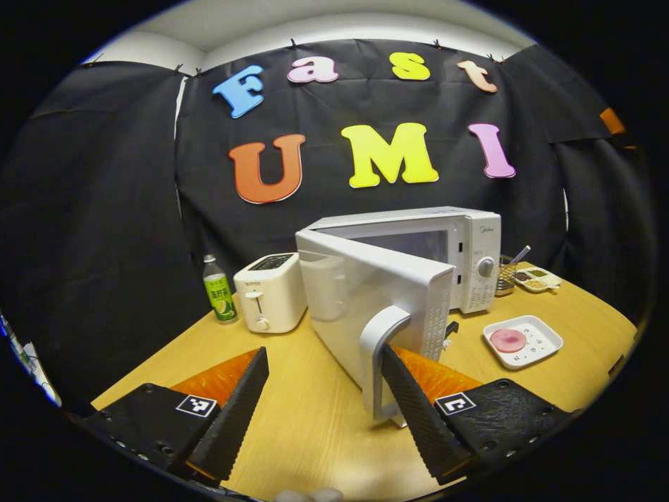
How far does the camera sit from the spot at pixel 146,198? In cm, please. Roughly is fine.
It's roughly 60cm from the lens.

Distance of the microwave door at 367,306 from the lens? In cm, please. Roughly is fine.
Roughly 20cm from the viewpoint.

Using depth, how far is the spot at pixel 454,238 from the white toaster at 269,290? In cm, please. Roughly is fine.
Looks like 40cm.

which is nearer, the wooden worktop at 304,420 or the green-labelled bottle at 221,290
Pretty sure it's the wooden worktop.

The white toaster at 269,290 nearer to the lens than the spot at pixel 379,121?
Yes.

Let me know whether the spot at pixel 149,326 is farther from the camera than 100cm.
No.

